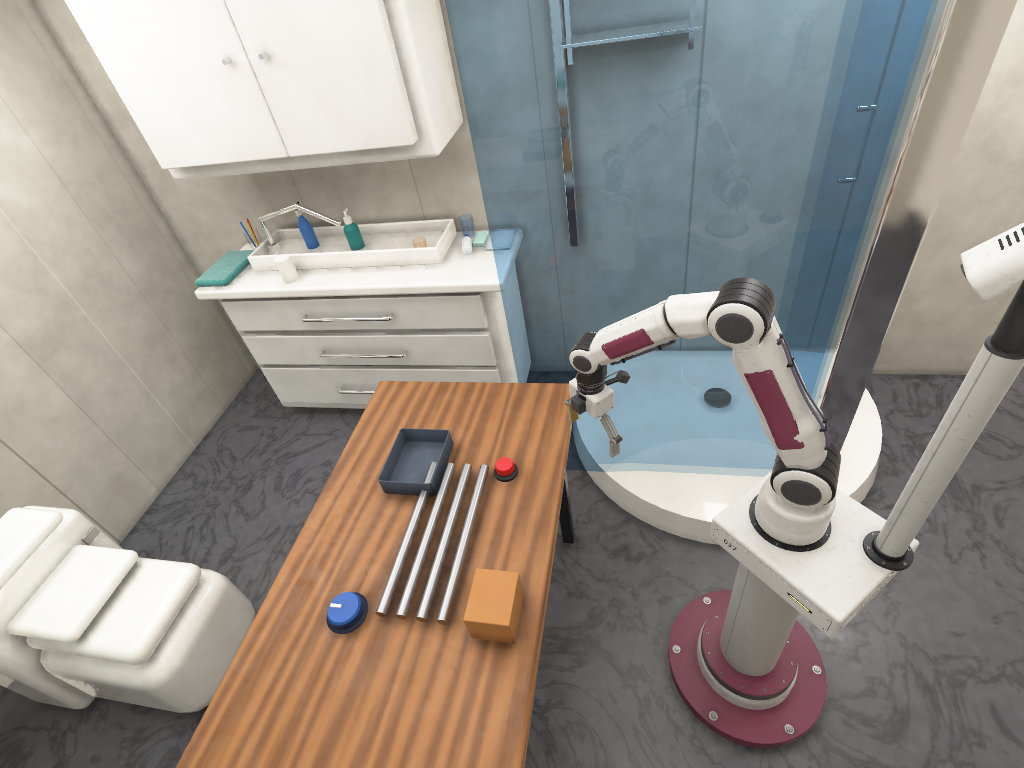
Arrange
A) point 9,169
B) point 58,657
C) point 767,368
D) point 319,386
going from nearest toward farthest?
point 767,368 → point 58,657 → point 9,169 → point 319,386

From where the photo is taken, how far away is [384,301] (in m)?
2.383

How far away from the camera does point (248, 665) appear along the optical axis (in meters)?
1.216

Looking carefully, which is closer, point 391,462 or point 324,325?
point 391,462

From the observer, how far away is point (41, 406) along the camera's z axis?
2.248m

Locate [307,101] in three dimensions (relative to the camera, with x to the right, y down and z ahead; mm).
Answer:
(-703, -971, 1849)

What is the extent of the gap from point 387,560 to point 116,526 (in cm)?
200.7

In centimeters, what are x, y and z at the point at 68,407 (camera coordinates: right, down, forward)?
(-194.1, 10.3, 235.4)

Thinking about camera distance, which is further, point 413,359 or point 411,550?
point 413,359

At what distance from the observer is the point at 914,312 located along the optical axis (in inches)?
95.15

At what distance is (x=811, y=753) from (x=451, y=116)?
245.8 centimetres

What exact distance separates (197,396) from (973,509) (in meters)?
3.713

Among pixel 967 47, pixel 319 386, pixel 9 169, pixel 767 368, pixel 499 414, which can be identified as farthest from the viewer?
pixel 319 386

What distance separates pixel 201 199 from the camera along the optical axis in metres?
2.700

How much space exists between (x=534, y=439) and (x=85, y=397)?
2160mm

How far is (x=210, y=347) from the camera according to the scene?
10.247ft

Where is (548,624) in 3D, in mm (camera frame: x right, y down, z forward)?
(136, 896, 2003)

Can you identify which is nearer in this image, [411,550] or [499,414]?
[411,550]

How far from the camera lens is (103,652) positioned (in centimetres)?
170.0

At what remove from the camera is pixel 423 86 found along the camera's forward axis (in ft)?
5.953

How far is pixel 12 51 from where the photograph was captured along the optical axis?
6.978 feet

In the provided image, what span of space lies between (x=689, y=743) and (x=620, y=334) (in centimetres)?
139.2

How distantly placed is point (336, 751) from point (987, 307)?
9.613 ft
